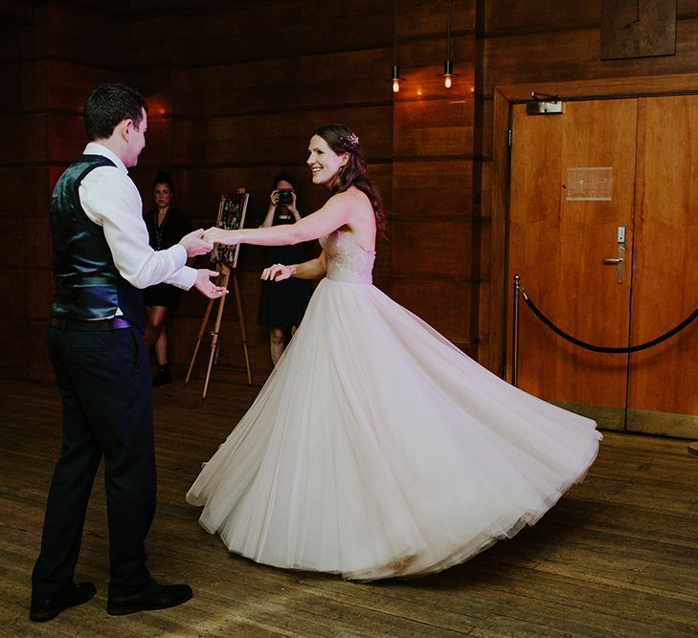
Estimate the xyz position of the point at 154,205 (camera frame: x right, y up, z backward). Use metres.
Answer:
(-1.72, 1.01, -8.01)

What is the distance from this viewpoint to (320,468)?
11.3 ft

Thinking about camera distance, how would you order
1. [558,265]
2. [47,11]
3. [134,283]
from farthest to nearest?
[47,11] → [558,265] → [134,283]

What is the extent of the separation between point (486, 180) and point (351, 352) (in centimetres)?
314

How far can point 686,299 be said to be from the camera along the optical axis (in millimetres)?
5758

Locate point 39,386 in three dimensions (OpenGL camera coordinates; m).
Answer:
(-2.61, -0.57, -7.63)

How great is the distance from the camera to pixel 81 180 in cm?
287

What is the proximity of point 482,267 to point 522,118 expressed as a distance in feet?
3.52

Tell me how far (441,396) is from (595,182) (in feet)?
9.60

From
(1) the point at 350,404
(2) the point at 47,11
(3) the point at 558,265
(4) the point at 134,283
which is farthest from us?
(2) the point at 47,11

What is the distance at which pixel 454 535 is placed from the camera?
127 inches

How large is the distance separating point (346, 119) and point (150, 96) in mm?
1982

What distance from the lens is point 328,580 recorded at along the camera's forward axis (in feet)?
11.2

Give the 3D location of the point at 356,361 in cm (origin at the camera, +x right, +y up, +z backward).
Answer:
(3, -17, -361)

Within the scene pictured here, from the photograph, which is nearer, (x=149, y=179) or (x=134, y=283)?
(x=134, y=283)

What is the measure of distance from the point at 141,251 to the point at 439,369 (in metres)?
1.41

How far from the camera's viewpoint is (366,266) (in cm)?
386

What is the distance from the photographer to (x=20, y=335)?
26.1ft

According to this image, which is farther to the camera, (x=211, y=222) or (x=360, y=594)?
(x=211, y=222)

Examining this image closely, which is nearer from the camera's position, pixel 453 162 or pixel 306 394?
pixel 306 394

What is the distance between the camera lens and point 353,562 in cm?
336

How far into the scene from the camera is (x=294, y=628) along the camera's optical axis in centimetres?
303

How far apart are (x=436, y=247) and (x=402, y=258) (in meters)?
0.28
